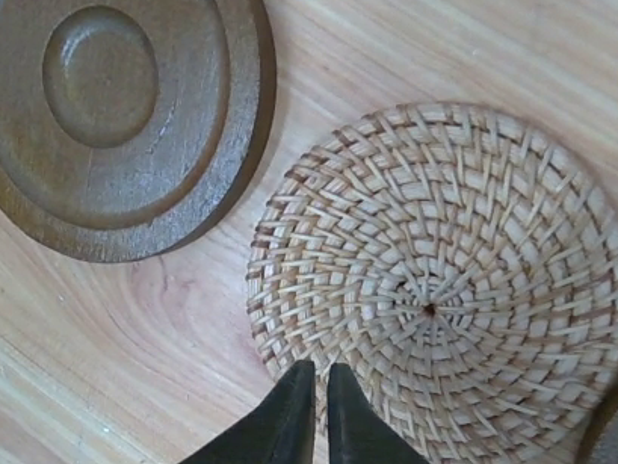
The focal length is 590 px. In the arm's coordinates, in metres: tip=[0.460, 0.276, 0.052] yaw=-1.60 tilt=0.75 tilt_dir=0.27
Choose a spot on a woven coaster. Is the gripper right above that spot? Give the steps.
Woven coaster: pixel (438, 251)
Where the gripper would land: (344, 355)
Gap right in the image ≈ 0.026 m
Gap up in the image ≈ 0.031 m
Image right, in the arm's axes = (cos(yaw), sin(yaw)) = (cos(-1.60), sin(-1.60)) = (-0.029, -1.000)
Image up, in the arm's axes = (-sin(yaw), cos(yaw)) = (1.000, -0.029)
Move = gap right * image right + gap up * image up = 0.026 * (-0.029, -1.000) + 0.031 * (1.000, -0.029) = (0.030, -0.027) m
New position = tip + move = (0.460, 0.276) + (0.030, -0.027) = (0.490, 0.249) m
Length of the move = sqrt(0.030^2 + (-0.027)^2) = 0.040 m
Lined up (within 0.02 m)? 0.040 >= 0.02, so no
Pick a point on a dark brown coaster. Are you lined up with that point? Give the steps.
Dark brown coaster: pixel (111, 62)
Where the gripper would land: (344, 355)
Gap right in the image ≈ -0.071 m
Gap up in the image ≈ 0.084 m
Image right, in the arm's axes = (cos(yaw), sin(yaw)) = (cos(-1.60), sin(-1.60)) = (-0.029, -1.000)
Image up, in the arm's axes = (-sin(yaw), cos(yaw)) = (1.000, -0.029)
Move = gap right * image right + gap up * image up = -0.071 * (-0.029, -1.000) + 0.084 * (1.000, -0.029) = (0.086, 0.069) m
New position = tip + move = (0.460, 0.276) + (0.086, 0.069) = (0.546, 0.345) m
Length of the move = sqrt(0.086^2 + 0.069^2) = 0.110 m
Lined up (within 0.02 m)? 0.110 >= 0.02, so no
